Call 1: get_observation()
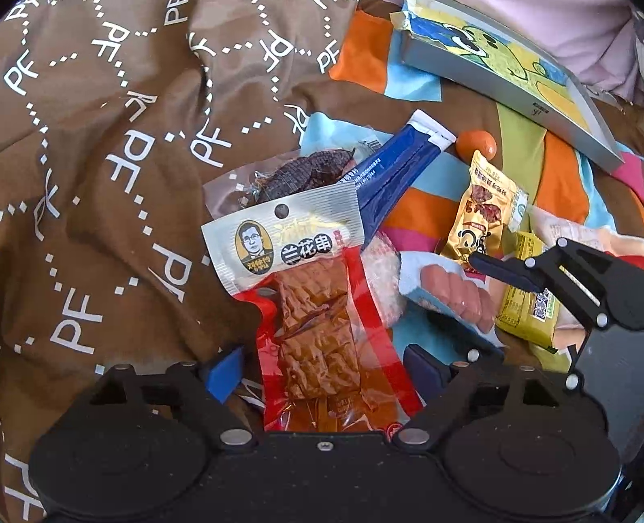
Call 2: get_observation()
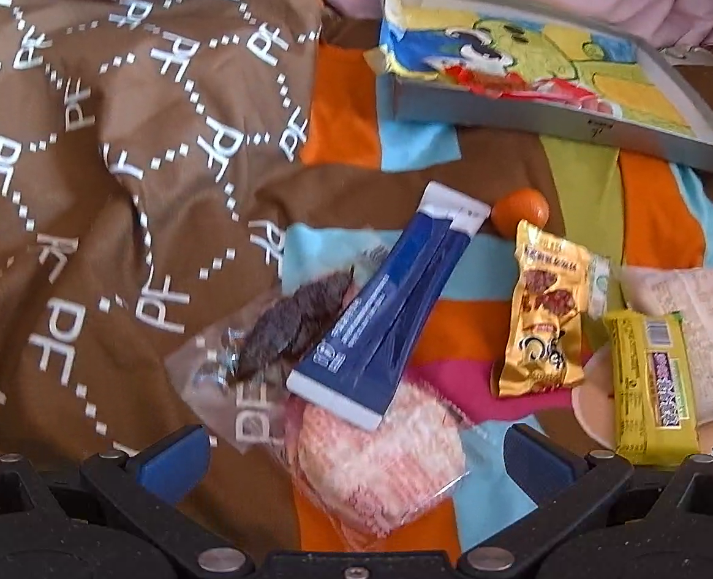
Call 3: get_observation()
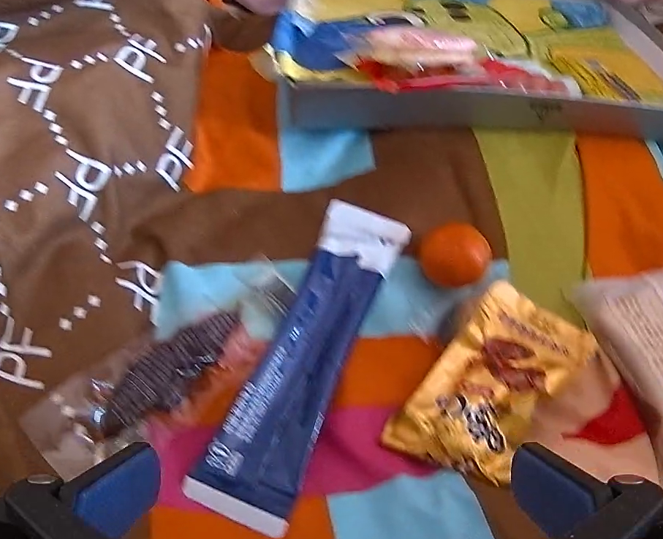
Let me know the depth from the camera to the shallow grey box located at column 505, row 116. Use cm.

Looks like 33.9 centimeters.

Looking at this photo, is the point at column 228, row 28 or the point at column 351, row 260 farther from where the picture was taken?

Farther: the point at column 228, row 28

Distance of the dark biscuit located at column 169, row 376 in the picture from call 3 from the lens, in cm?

The depth is 22.0 centimeters.

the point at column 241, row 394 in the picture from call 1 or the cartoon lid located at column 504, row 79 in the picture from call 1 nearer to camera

The point at column 241, row 394 in the picture from call 1 is closer to the camera.

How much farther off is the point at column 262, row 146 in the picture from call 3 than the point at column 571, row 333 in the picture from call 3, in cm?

10.3 centimeters farther.

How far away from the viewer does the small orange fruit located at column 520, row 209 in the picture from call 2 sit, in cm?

About 26.7 centimeters.

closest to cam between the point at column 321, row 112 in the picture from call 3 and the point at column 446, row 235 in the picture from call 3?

The point at column 446, row 235 in the picture from call 3 is closer to the camera.

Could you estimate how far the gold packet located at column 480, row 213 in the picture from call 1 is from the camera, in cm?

About 21.9 centimeters.

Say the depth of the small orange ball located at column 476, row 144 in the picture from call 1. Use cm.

It's roughly 22.1 centimeters from the lens.

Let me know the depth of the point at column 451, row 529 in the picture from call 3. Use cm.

Depth: 19.0 centimeters.

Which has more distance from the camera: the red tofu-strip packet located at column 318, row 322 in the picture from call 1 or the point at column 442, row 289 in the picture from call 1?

The point at column 442, row 289 in the picture from call 1 is further away.

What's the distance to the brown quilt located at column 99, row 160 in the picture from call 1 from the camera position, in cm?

Roughly 12.6 centimeters from the viewpoint.

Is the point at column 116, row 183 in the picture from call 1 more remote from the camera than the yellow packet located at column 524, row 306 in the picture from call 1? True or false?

False.

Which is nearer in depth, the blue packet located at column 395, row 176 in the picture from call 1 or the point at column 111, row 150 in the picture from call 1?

Should be the point at column 111, row 150 in the picture from call 1.

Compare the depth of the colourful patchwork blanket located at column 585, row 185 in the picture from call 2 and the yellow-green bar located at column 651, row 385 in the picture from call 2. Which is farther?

The colourful patchwork blanket is further.

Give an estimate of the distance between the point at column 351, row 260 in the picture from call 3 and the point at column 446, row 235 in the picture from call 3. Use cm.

Roughly 5.2 centimeters in a straight line.

